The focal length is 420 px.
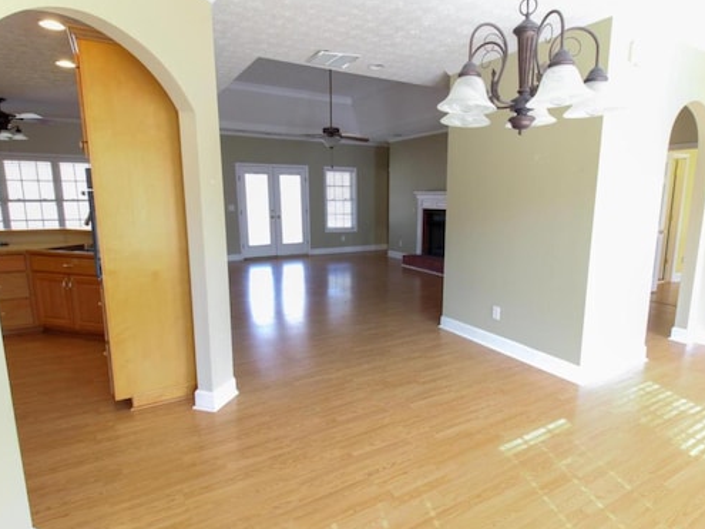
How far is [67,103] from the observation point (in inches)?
251

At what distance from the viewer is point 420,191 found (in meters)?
9.07

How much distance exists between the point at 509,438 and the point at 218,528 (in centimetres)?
168

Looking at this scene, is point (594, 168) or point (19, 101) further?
point (19, 101)

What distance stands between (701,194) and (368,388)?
145 inches

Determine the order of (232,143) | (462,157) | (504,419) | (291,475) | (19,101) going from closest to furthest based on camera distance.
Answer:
(291,475), (504,419), (462,157), (19,101), (232,143)

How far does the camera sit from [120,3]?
6.76 feet

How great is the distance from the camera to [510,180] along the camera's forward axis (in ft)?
11.9

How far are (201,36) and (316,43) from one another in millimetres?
1182

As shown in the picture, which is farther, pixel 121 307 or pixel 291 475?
pixel 121 307

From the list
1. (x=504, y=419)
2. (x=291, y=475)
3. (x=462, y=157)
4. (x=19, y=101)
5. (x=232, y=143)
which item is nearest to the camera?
(x=291, y=475)

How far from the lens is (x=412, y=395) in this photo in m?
3.06

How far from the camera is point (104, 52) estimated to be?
250cm

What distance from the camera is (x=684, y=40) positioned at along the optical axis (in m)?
3.27

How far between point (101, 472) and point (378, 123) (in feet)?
24.8

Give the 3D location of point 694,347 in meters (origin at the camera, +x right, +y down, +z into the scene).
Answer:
(3.36, 0.81, 3.94)

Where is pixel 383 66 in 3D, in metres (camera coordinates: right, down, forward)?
(0.31, -1.90, 4.04)

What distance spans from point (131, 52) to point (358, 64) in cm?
223

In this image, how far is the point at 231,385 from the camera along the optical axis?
121 inches

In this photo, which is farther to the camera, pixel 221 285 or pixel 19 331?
pixel 19 331

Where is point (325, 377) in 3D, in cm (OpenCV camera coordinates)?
(-22, 93, 342)

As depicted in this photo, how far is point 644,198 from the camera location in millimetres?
3236

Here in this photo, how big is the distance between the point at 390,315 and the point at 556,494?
10.6 feet
